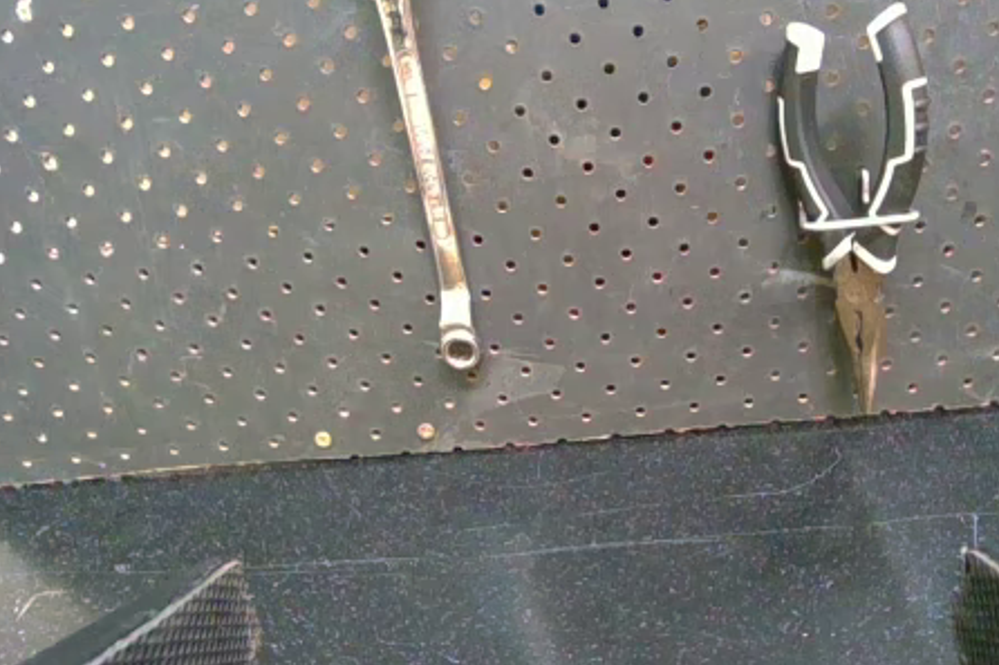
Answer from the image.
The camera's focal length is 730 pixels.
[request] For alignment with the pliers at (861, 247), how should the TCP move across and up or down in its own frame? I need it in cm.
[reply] The sideways and vertical offset from the gripper's axis to the pliers at (861, 247) is 9.8 centimeters right and 2.6 centimeters down.
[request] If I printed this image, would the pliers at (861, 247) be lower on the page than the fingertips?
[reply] No.
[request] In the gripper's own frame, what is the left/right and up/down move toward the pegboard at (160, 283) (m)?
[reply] The gripper should go 0.212 meters left and 0.055 meters down.
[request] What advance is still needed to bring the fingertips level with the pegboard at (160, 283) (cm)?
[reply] The pegboard at (160, 283): 22.5 centimeters.
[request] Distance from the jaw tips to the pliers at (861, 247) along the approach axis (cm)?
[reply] About 21.4 centimeters, forward only.
